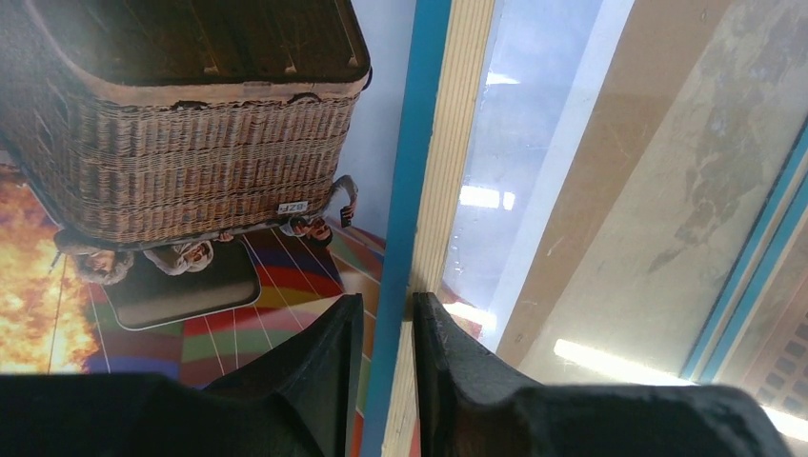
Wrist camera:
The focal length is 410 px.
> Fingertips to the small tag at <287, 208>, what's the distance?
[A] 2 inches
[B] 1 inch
A
